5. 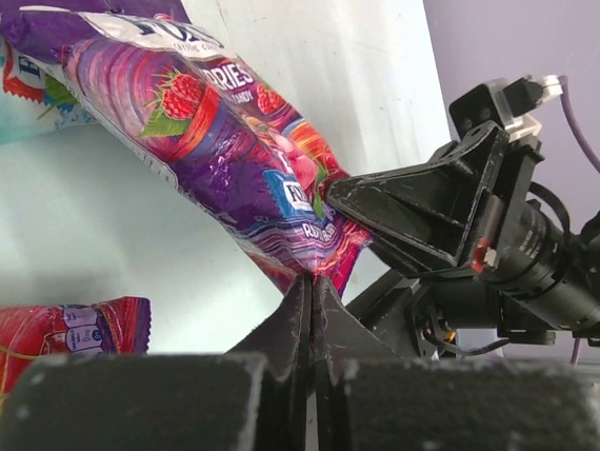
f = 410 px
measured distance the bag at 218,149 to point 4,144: 8.6 cm.
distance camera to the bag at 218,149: 13.9 cm.
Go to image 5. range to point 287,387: 4.4 cm.
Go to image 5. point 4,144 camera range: 15.9 cm.
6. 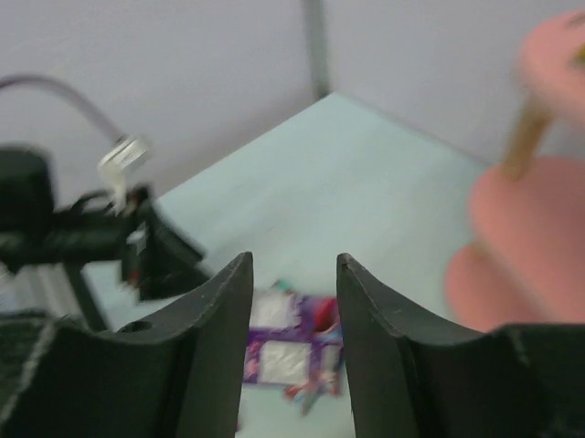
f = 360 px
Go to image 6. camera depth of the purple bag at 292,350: 45.8 cm.
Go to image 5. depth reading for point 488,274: 25.6 cm.
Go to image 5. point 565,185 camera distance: 65.5 cm.
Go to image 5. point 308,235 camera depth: 13.9 cm.
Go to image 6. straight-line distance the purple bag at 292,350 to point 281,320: 4.3 cm.
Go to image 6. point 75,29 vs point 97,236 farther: Point 75,29.
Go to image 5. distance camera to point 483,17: 66.4 cm.
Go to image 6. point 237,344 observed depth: 10.6 cm.
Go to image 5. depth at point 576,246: 25.7 cm.
